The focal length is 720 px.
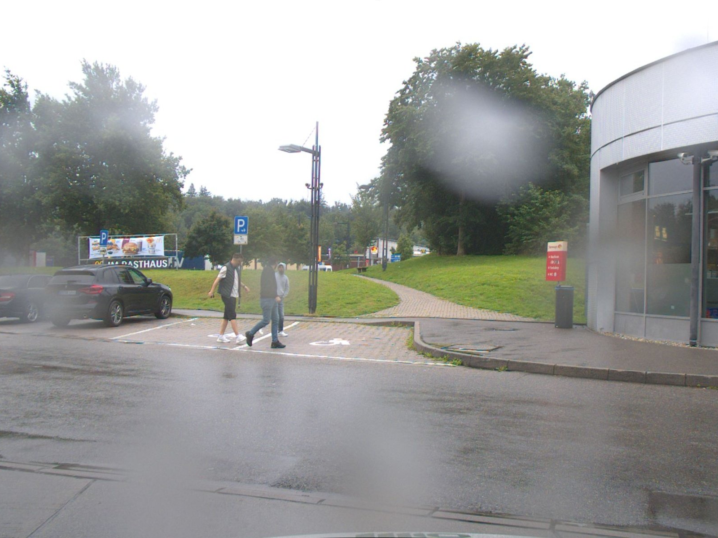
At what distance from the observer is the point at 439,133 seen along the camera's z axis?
41.8 meters

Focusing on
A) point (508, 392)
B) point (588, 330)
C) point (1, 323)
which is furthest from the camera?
point (1, 323)

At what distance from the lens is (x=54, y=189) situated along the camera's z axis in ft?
163

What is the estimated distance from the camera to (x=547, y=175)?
4353 centimetres

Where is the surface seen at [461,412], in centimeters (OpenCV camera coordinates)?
(112, 148, 785)

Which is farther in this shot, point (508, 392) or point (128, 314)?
point (128, 314)

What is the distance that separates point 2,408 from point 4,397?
0.98m

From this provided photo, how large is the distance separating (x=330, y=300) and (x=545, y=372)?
1531 centimetres

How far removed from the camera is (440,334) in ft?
50.7

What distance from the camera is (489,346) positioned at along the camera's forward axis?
43.2 feet

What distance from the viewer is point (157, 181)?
192 feet

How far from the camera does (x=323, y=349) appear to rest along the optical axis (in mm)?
14533

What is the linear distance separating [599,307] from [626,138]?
378 cm

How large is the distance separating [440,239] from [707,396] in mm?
44876

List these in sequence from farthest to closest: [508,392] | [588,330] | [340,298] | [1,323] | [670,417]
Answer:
[340,298] → [1,323] → [588,330] → [508,392] → [670,417]

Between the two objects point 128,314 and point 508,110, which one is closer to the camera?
point 128,314

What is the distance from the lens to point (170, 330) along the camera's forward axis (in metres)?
19.0

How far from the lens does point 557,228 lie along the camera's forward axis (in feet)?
133

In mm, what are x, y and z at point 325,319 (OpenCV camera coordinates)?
(-962, 1392, 21019)

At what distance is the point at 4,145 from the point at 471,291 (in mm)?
42691

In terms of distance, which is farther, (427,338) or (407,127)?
(407,127)

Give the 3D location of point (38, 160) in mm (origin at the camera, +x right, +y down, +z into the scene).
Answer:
(-22744, -7347, 51960)

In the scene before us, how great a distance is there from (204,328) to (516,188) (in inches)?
1207
